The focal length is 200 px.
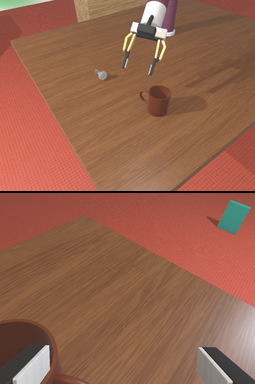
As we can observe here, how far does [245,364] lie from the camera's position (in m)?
0.272

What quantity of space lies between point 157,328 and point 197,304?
0.089 meters

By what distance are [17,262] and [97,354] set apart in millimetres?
218

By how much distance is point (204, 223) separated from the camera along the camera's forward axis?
2480mm

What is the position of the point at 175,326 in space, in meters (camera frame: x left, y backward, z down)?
(-0.070, -0.300, 0.056)

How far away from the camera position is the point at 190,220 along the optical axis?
8.183ft

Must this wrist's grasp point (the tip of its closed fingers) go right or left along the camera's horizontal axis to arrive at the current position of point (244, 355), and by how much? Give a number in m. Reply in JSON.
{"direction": "right", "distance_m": 0.163}

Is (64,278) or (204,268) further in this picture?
(204,268)

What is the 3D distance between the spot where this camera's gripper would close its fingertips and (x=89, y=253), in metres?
0.307

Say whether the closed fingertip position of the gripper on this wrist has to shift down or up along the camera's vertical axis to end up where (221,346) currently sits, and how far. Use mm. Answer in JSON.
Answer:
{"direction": "down", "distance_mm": 43}

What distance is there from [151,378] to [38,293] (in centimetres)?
20.1

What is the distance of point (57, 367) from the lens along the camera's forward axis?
0.168 m

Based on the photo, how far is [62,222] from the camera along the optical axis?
2.085 metres

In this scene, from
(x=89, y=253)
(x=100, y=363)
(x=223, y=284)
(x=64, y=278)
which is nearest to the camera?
(x=100, y=363)

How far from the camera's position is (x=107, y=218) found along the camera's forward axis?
2.253m

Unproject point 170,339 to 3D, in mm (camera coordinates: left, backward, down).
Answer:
(-59, -284, 71)

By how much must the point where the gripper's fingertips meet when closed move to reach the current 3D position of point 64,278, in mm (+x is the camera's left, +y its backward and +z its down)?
(102, -224, -54)

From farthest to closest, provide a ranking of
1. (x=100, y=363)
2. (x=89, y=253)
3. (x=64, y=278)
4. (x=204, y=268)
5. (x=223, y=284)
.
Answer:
(x=204, y=268) → (x=223, y=284) → (x=89, y=253) → (x=64, y=278) → (x=100, y=363)

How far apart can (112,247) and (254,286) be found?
177.7 centimetres

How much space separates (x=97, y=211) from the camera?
91.74 inches

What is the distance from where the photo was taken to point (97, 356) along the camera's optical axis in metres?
0.253

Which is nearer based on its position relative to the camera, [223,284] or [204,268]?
[223,284]

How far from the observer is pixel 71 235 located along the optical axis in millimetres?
422

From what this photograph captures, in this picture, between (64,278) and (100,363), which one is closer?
(100,363)

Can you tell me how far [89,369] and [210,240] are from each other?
90.33 inches

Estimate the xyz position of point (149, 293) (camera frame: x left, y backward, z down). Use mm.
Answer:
(-36, -338, 9)

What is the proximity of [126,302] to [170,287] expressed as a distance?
0.294 feet
